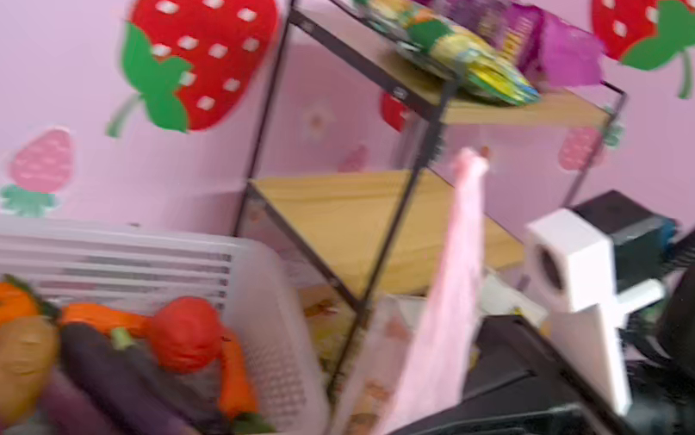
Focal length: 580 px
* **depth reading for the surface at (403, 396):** 24.5 centimeters.
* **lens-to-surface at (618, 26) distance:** 70.6 centimeters.
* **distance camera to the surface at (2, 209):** 57.8 centimeters.
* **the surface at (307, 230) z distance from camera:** 56.8 centimeters.
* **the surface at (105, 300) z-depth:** 61.5 centimeters.
